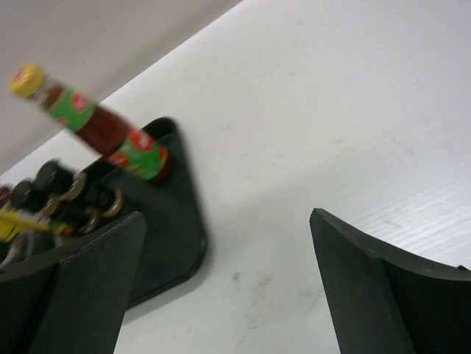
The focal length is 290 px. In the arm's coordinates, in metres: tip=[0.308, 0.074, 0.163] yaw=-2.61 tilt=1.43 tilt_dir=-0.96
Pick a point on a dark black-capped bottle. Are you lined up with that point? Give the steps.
Dark black-capped bottle: at (56, 181)
Spot straight below the gripper: (308, 272)
Offset right in the image ≈ -0.249 m
Offset up in the image ≈ 0.111 m
Image right, in the arm's axes = (cos(yaw), sin(yaw)) = (cos(-2.61), sin(-2.61)) = (-0.862, -0.507)
Image up, in the arm's axes = (-sin(yaw), cos(yaw)) = (0.507, -0.862)
Move = offset right × image right + offset up × image up = -0.249 × (-0.862, -0.507) + 0.111 × (0.507, -0.862) = (0.271, 0.031) m
Goal = tip + move = (0.308, 0.074) + (0.271, 0.031) = (0.579, 0.105) m
Distance to move = √(0.271² + 0.031²) = 0.273 m
Lined up (within 0.02 m)? 0.273 ≥ 0.02, so no
